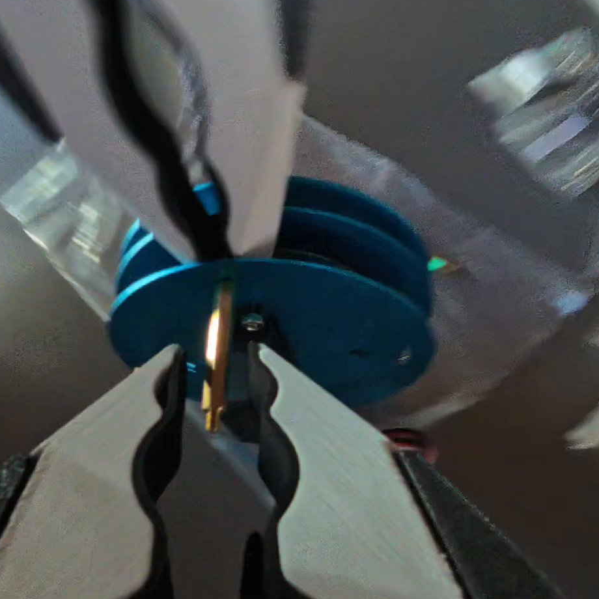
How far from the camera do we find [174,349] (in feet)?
0.406

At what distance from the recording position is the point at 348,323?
0.173 m

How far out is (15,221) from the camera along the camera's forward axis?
13.46 inches

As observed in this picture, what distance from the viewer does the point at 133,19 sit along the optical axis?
0.148m

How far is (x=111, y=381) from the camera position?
0.268 meters

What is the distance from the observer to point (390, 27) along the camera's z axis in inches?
15.23
